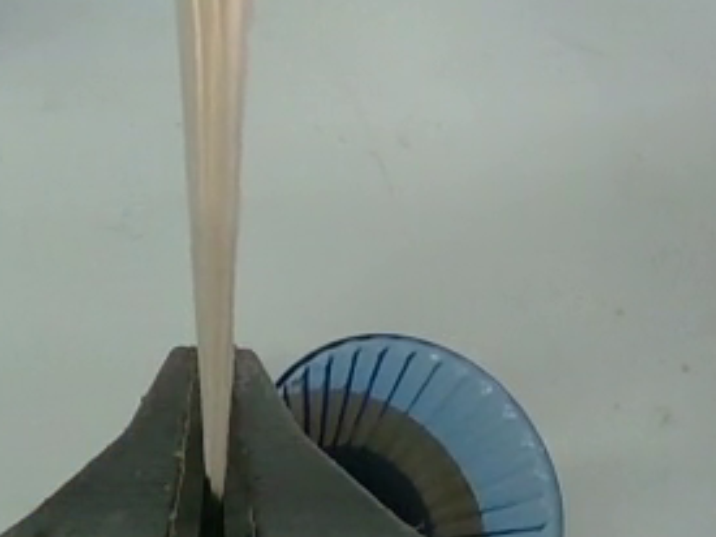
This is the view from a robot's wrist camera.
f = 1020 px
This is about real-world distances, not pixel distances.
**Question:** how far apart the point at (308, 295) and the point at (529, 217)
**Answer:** 6.1 inches

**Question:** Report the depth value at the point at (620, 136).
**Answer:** 26.8 inches

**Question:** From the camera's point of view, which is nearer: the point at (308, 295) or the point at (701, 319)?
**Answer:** the point at (308, 295)

